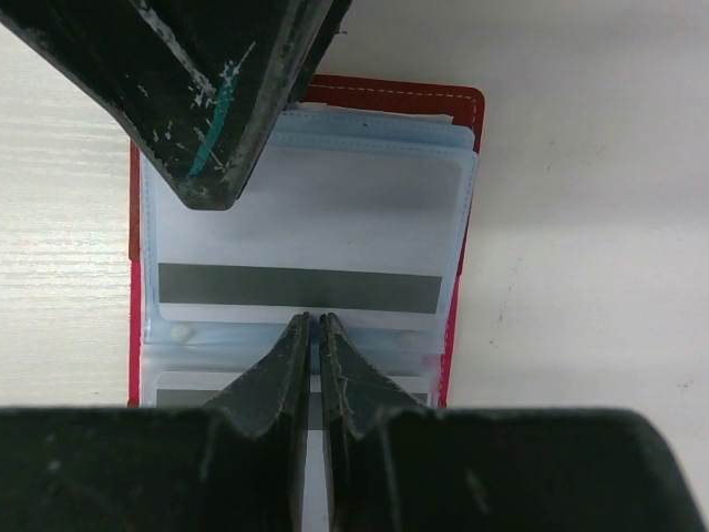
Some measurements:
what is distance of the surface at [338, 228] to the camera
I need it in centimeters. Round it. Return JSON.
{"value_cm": 14}
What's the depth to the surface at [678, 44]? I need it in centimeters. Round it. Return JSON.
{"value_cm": 16}
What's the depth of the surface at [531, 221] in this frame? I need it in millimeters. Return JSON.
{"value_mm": 164}
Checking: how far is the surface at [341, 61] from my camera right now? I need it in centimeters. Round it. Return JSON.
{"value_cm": 14}
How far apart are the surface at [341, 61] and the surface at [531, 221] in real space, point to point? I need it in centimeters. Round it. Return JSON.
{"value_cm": 8}
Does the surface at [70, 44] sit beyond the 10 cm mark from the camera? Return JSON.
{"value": false}
